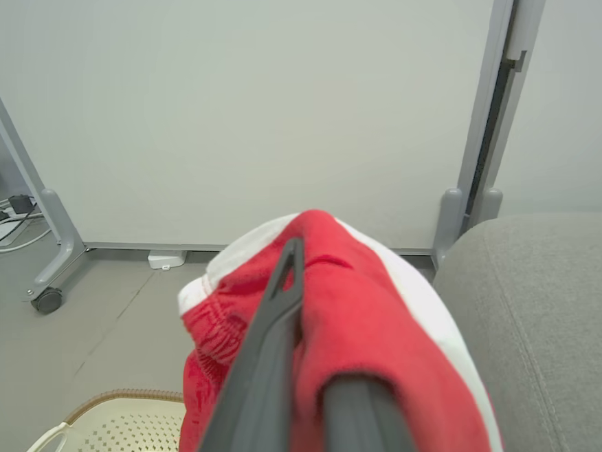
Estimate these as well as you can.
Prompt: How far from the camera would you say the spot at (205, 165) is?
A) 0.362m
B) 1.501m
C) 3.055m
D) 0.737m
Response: D

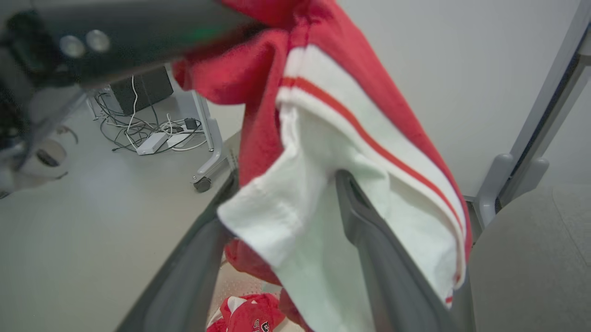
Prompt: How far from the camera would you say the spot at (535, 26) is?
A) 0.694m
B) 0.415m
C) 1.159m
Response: B

